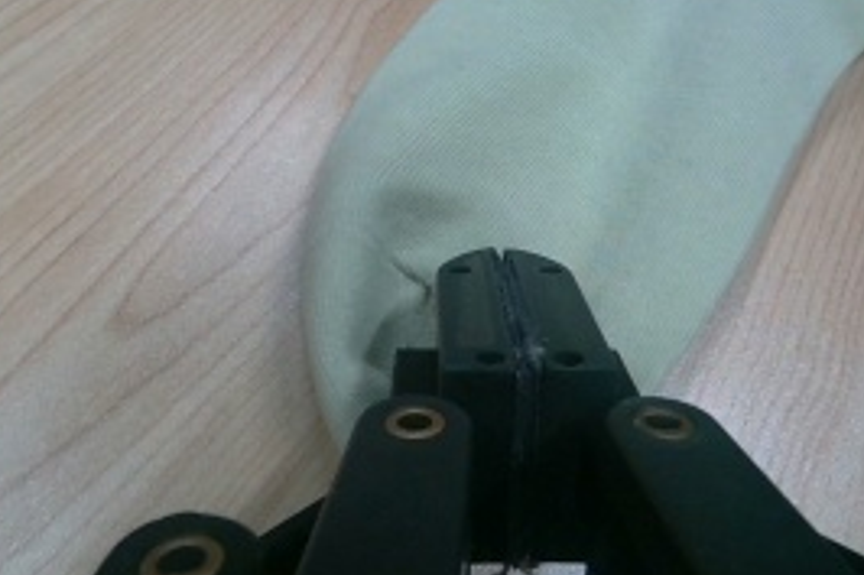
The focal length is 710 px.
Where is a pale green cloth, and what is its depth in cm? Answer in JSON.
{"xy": [583, 118], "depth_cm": 12.7}
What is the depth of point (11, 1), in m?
0.13
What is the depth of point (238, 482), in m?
0.10
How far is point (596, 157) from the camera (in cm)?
12.2
